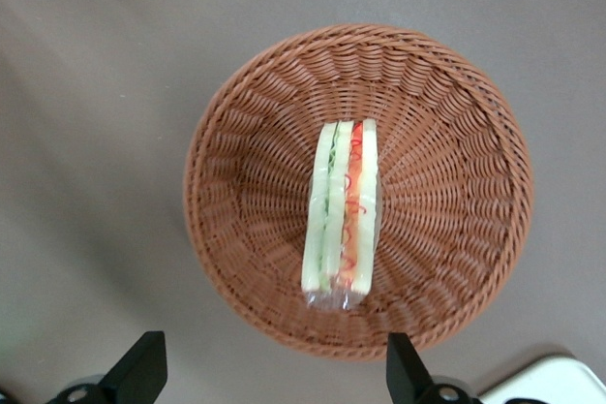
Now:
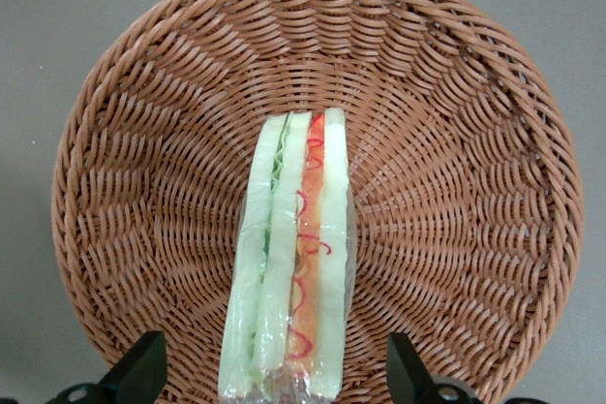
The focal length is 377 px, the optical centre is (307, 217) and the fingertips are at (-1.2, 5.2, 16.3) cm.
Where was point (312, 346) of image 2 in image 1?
[354, 264]
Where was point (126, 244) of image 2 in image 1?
[224, 208]
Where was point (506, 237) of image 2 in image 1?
[485, 208]
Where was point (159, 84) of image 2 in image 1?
[253, 102]
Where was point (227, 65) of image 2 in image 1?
[297, 87]
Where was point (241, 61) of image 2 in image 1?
[306, 85]
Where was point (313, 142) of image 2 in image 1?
[354, 142]
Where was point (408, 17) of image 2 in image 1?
[419, 62]
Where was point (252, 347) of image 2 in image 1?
[320, 264]
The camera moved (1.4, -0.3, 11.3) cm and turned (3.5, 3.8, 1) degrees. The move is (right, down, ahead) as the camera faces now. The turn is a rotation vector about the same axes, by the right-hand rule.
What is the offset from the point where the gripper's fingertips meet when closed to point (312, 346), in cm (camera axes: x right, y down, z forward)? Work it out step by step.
Match in image 1: (354, 264)
Lens distortion: small
With the camera's turn undone = (354, 264) rotated by (-3.5, -3.8, -1) degrees = (330, 287)
Parallax in y = 287 − 346 = -59 px
Pixels from centre = 287 − 217 = 70 px
Depth = (focal length × move down − pixels from centre × move ahead) / parallax = (377 × (-0.3) − 70 × 11.3) / (-59) = (-113.1 − 791) / (-59) = -904.1 / (-59) = 15.3 cm
Right of the camera = (x − centre x) × depth / focal length = (312 − 307) × 15.3 / 377 = 0.2 cm
Down from the camera = (y − centre y) × depth / focal length = (346 − 217) × 15.3 / 377 = 5.2 cm
Offset = (right, down, depth) − fingertips = (0.2, 5.2, 15.3) − (-1.2, 5.2, 16.3) = (1.4, 0.0, -1.0) cm
Would the fingertips close on that exact spot? yes
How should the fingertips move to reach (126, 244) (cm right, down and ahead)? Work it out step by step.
Match in image 1: (224, 208)
Lens distortion: small
With the camera's turn undone = (224, 208) rotated by (-3.5, -3.8, -1) degrees = (197, 233)
Parallax in x = 197 − 126 = 71 px
Pixels from centre = 197 − 307 = -110 px
Depth = (focal length × move right − pixels from centre × move ahead) / parallax = (377 × 1.4 − (-110) × 11.3) / 71 = (527.8 − (-1243)) / 71 = 1770.8 / 71 = 24.9 cm
Right of the camera = (x − centre x) × depth / focal length = (126 − 307) × 24.9 / 377 = -12.0 cm
Down from the camera = (y − centre y) × depth / focal length = (244 − 217) × 24.9 / 377 = 1.8 cm
Offset = (right, down, depth) − fingertips = (-12.0, 1.8, 24.9) − (-1.2, 5.2, 16.3) = (-10.8, -3.4, 8.6) cm
Would the fingertips close on that exact spot? no
